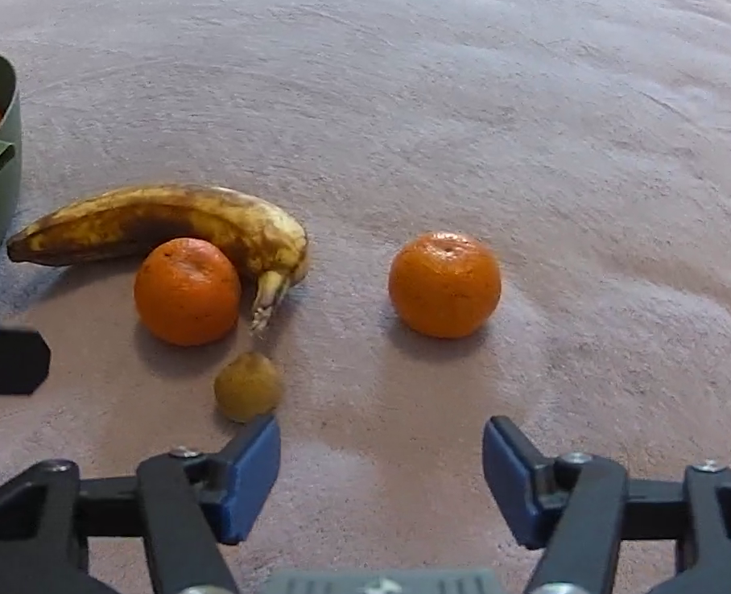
Answer this for the image: the spot at <253, 39> closer to the camera than the spot at <448, 517>? (yes/no) Answer: No.
What's the depth to the spot at <154, 553>, in cm? Answer in a sentence. Answer: The distance between the lens and the spot at <154, 553> is 6.8 cm.
How much larger is the depth of the spot at <437, 146> than that of the spot at <531, 362>, in cm? Answer in a sentence. Answer: The spot at <437, 146> is more remote from the camera than the spot at <531, 362> by 9.4 cm.
Please tell me the depth of the spot at <22, 286> as seen from the camera. (in cm) Tell me briefly. Answer: The spot at <22, 286> sits 28.5 cm from the camera.
What's the depth of the spot at <633, 172> in this frame, in cm? Answer in a sentence. Answer: The spot at <633, 172> lies at roughly 34.5 cm from the camera.
